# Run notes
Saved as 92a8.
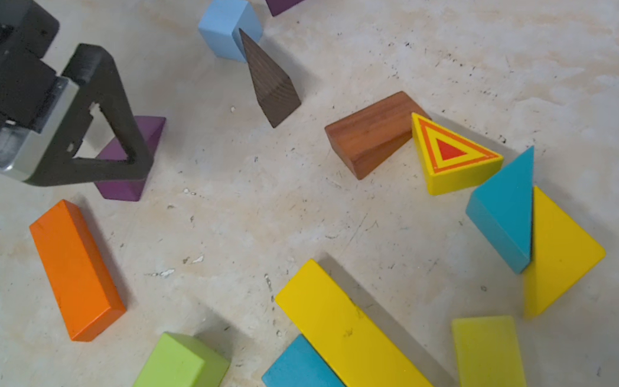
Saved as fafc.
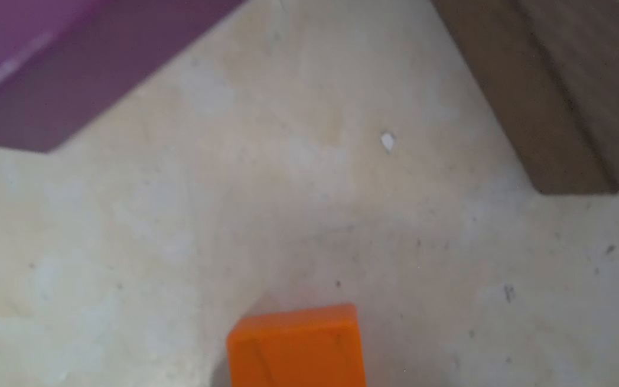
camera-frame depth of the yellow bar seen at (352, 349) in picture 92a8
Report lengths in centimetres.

19.7 cm

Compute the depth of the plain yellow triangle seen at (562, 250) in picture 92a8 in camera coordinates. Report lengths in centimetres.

17.3 cm

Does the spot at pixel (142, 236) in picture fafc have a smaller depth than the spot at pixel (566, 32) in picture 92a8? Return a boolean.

true

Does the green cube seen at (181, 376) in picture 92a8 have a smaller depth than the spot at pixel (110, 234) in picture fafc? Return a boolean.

false

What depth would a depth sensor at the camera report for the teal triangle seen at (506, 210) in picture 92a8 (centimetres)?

18.5 cm

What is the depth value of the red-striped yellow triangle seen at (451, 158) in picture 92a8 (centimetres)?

20.3 cm

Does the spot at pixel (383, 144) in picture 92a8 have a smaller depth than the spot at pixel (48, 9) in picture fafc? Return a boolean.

false

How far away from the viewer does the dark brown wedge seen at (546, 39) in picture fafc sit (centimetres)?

6.5 cm

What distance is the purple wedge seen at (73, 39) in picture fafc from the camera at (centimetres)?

7.8 cm

